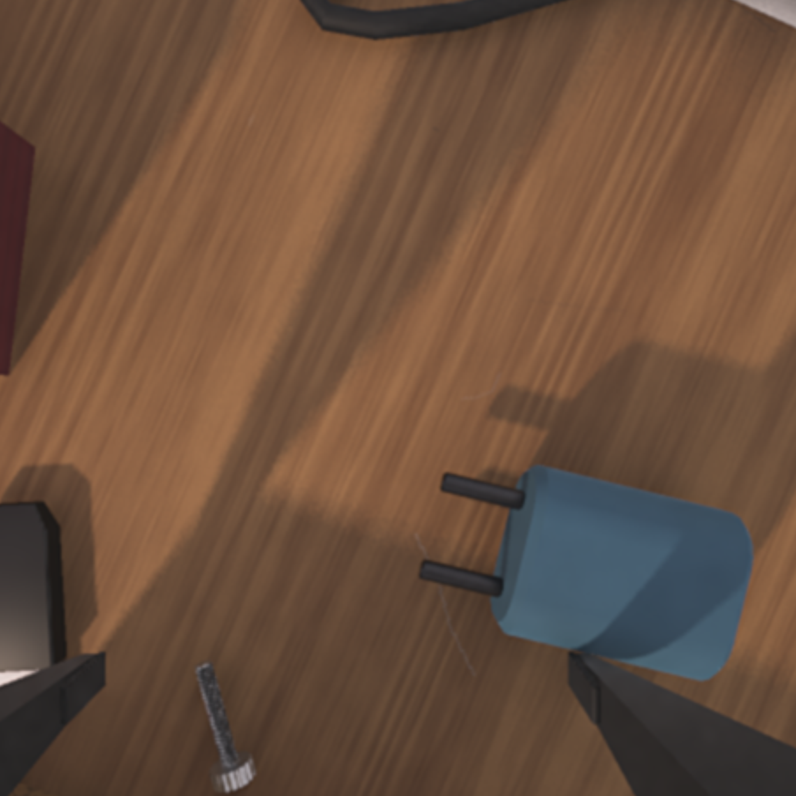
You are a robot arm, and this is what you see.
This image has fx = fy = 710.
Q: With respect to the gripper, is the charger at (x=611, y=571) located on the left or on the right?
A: To center on the charger at (x=611, y=571), the arm must translate right.
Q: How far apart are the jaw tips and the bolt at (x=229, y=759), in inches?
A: The bolt at (x=229, y=759) sits 1.4 in from the gripper's fingertips.
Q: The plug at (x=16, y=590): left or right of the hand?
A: Horizontally, the plug at (x=16, y=590) is offset from the gripper to the left.
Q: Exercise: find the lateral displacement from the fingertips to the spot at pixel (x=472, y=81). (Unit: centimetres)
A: The sideways correction needed to align the end effector with the spot at pixel (x=472, y=81) is 3.0 cm to the right.
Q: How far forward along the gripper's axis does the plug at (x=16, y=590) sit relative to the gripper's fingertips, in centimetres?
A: The approach-axis offset between the TCP and the plug at (x=16, y=590) is 0.9 cm.
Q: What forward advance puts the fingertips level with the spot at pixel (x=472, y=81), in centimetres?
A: Depth-wise, along the approach, the spot at pixel (x=472, y=81) lies in front of the fingers by 2.0 cm.
